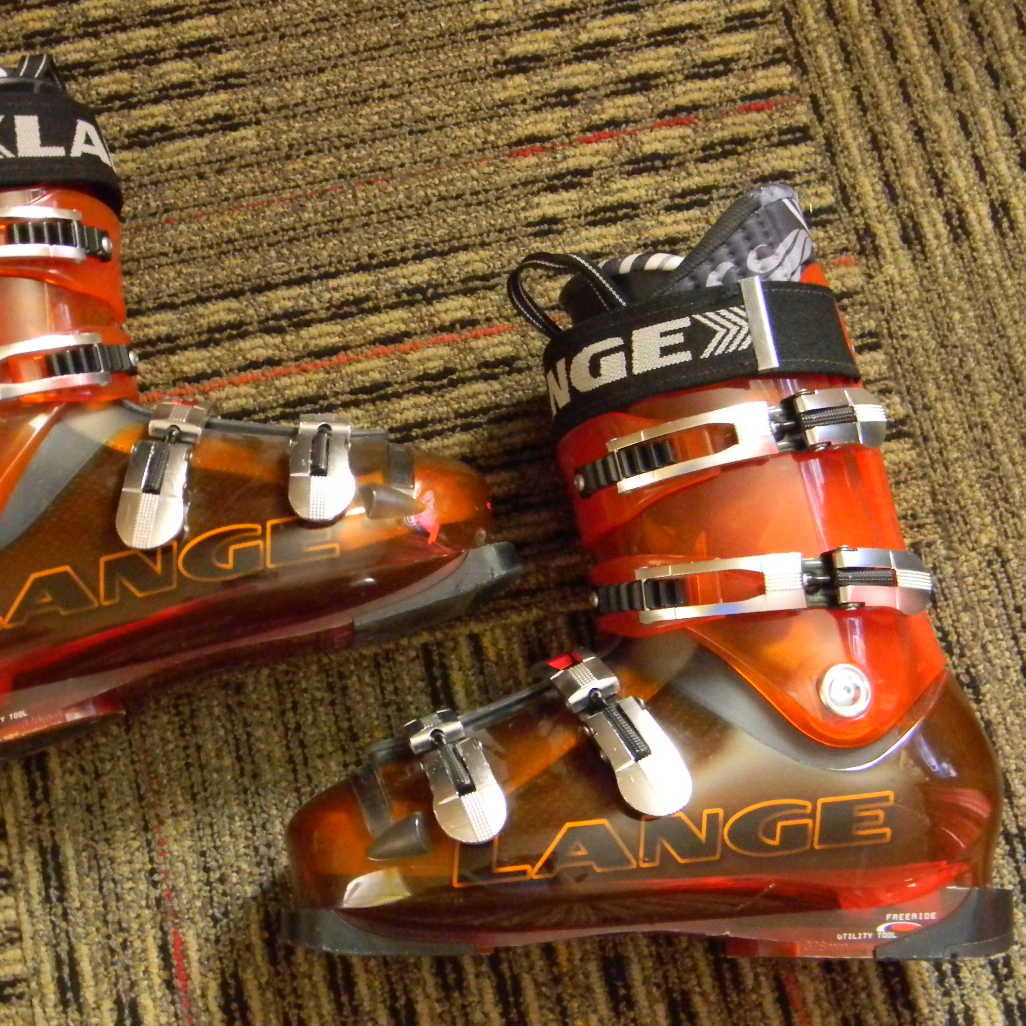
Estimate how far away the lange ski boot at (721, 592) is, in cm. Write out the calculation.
Edges: (770, 183), (770, 953)
True size ~ 36.3 cm
Size in pixels = 953 - 183 = 770 px
Focal length ~ 1620 px
Depth = focal length * true size / size in pixels = 1620 * 36.3 / 770 = 76.4 cm
